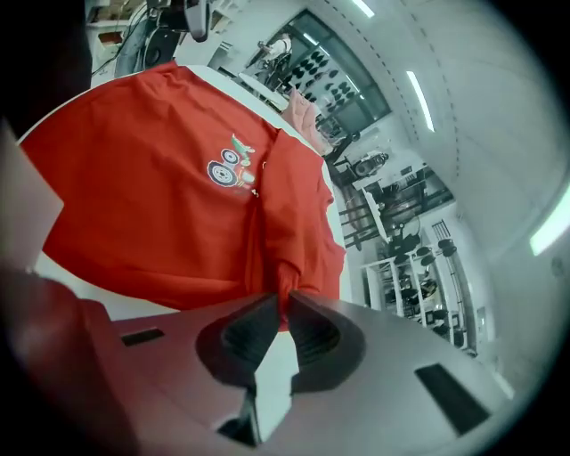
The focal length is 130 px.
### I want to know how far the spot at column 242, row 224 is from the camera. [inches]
5.4 in

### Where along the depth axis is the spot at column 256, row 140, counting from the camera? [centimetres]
21.7 cm

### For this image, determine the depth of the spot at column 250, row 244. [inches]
5.1 in

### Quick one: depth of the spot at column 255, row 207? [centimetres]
15.2 cm

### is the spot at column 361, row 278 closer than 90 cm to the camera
no

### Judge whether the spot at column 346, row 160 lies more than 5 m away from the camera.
no

